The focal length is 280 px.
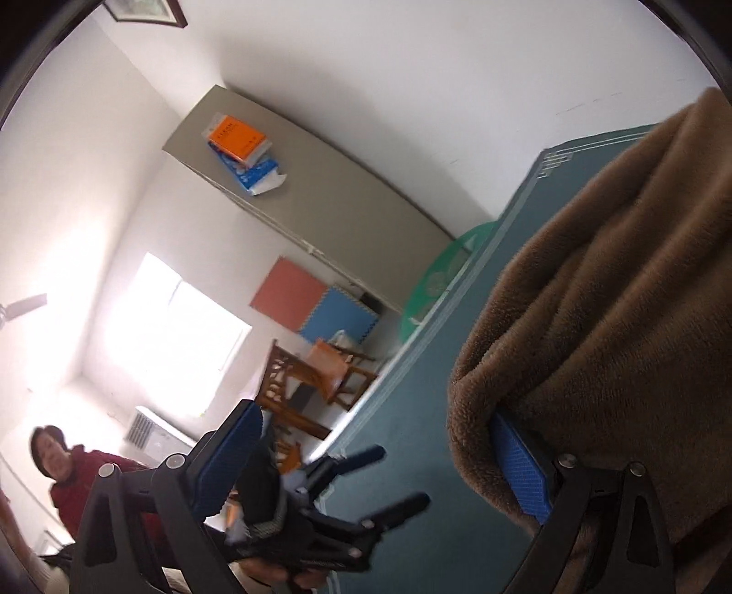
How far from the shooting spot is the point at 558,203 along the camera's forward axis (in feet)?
0.832

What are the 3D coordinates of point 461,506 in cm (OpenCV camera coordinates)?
(6.9, 13.9, 16.0)

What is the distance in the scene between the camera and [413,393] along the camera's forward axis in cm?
29.8

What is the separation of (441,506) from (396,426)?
4.62 inches

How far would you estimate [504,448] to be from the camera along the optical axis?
3.15 inches

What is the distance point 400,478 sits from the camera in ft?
0.752

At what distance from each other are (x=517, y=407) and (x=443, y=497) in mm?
141

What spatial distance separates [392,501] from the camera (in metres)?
0.217

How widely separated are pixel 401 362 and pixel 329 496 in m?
0.199

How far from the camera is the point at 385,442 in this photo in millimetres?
282

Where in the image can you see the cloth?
(594, 343)

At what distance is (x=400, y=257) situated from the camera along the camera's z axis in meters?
1.120

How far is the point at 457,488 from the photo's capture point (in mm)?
174

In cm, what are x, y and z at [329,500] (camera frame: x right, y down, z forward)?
(-4.4, 23.1, 29.0)

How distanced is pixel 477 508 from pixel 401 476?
0.093 m
